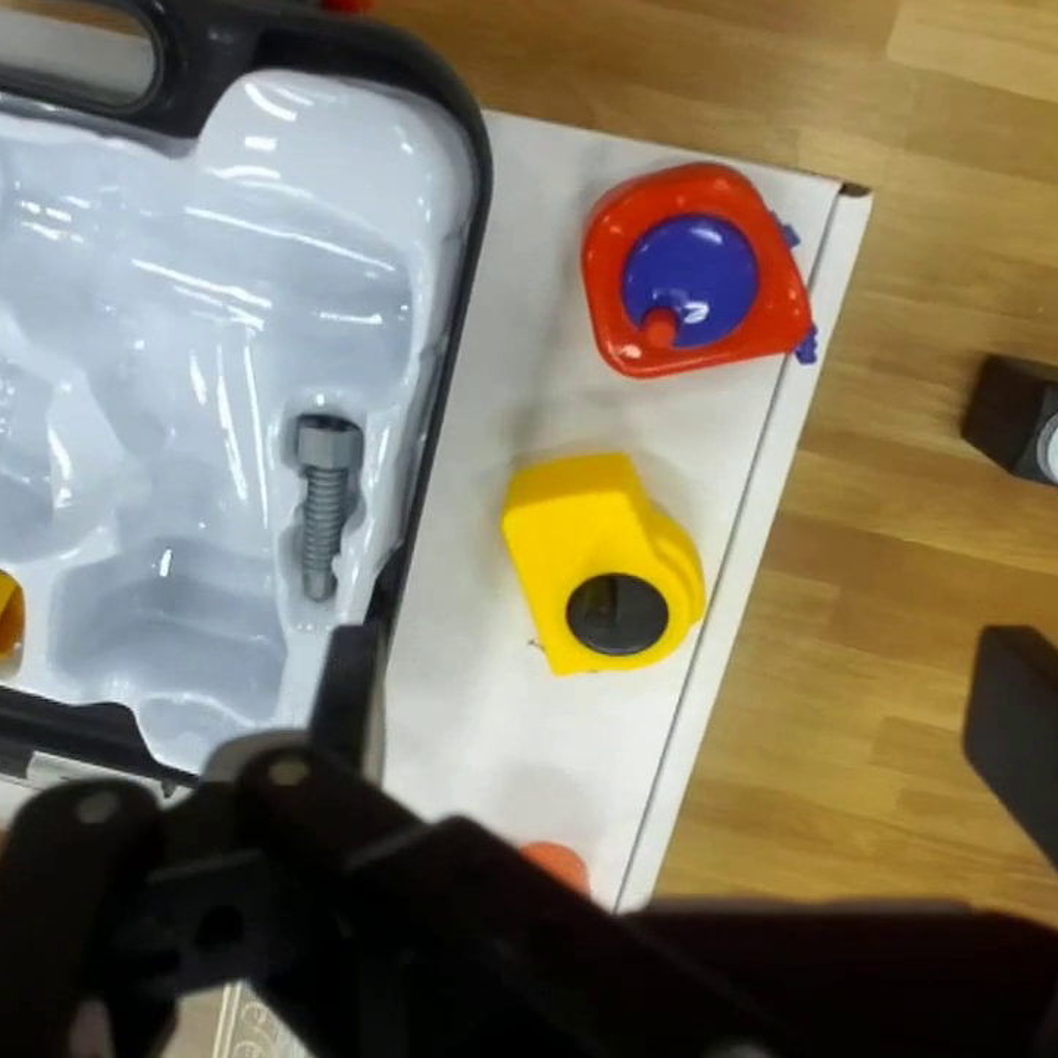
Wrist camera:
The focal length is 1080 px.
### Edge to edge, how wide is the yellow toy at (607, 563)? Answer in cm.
roughly 5.1 cm

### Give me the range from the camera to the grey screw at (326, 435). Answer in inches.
roughly 11.2 in

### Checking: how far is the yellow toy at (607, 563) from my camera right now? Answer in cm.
roughly 31.1 cm

